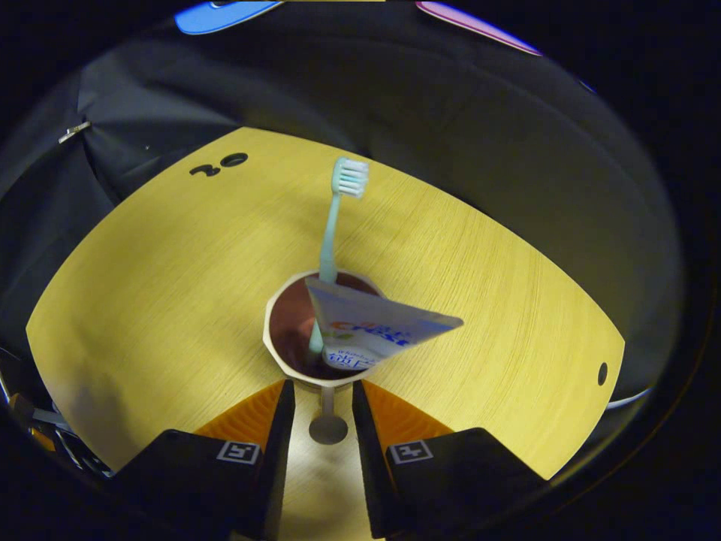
**Question:** Quick one: depth of point (500, 377) (mm)? A rough figure will do.
**Answer:** About 225 millimetres.

**Question:** Quick one: depth of point (395, 438) (mm)? A rough figure will do.
**Answer:** About 78 millimetres.

**Question:** Quick one: depth of point (219, 124) (mm)? A rough figure will do.
**Answer:** About 437 millimetres.

**Question:** Quick one: depth of point (213, 362) (mm)? A rough figure will do.
**Answer:** About 192 millimetres.

**Question:** Quick one: depth of point (378, 174) (mm)? A rough figure will do.
**Answer:** About 398 millimetres.

**Question:** Quick one: depth of point (522, 210) (mm)? A rough figure will do.
**Answer:** About 302 millimetres.

